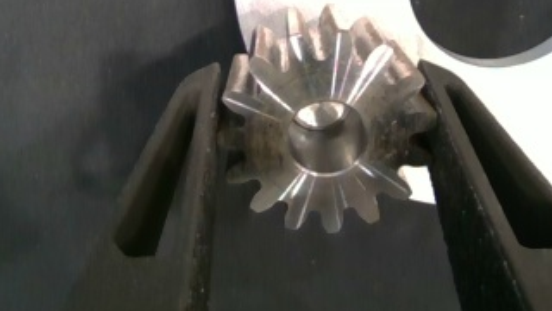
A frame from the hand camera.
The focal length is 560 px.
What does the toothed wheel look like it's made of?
Shiny metal, possibly steel

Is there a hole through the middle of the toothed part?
Yes, there is a round hole through its center.

how far is the spot at pixel x=499, y=270 from the silvery planetary gear at x=323, y=137 in real life
0.044m

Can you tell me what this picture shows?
A shiny metal gear sits between two dark gripper fingers, with a dark surface and a pale piece with a round opening behind it.

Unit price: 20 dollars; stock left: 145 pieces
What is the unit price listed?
20 dollars

